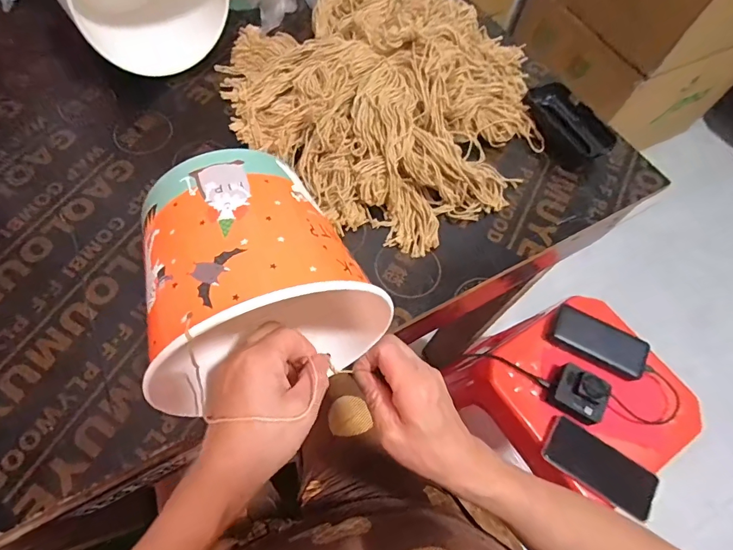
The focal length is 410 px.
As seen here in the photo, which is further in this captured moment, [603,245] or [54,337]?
[603,245]

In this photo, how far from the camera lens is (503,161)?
47.5cm

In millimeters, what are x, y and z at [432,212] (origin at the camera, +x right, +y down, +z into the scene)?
(65, -62, 421)

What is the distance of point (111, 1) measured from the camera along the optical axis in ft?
1.63

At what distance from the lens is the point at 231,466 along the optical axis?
0.818ft

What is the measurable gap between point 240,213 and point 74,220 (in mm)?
258

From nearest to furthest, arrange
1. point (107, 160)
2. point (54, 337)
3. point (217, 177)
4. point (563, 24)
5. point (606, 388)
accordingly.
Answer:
1. point (217, 177)
2. point (54, 337)
3. point (107, 160)
4. point (606, 388)
5. point (563, 24)

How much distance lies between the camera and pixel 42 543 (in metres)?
0.56

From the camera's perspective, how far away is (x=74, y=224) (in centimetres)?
38.6

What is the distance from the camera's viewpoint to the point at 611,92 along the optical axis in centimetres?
118.5

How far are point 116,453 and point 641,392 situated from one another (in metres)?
0.77

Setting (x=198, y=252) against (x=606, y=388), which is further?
(x=606, y=388)

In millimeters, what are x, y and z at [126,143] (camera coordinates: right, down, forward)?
(-265, -145, 439)

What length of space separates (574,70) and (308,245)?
1.30 meters

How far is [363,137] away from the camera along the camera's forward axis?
416mm

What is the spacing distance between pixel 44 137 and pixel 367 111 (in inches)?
13.99

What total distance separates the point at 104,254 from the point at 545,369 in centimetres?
67.6

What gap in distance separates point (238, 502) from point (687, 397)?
778 mm

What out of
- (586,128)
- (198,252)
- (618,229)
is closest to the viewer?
(198,252)

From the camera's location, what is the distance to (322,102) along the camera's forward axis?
42.1 centimetres

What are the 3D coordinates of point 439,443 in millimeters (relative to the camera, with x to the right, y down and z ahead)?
(53, 126, 310)

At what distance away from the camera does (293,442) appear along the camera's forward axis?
0.841 ft
